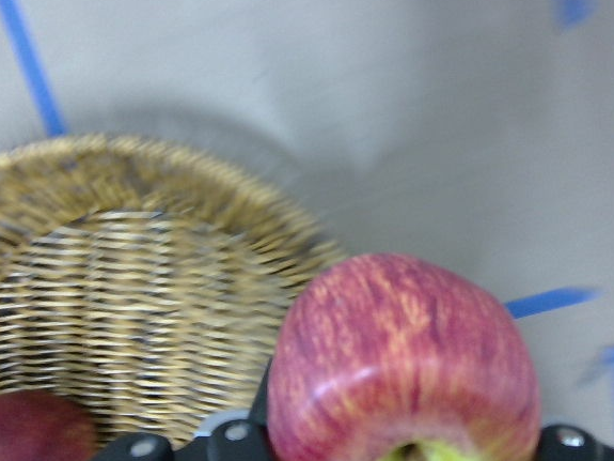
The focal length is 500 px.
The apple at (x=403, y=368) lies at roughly ten centimetres from the camera.
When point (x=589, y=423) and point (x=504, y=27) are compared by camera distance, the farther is point (x=589, y=423).
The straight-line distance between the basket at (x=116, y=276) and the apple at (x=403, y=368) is nineteen centimetres.
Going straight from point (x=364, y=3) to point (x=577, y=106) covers ten centimetres.
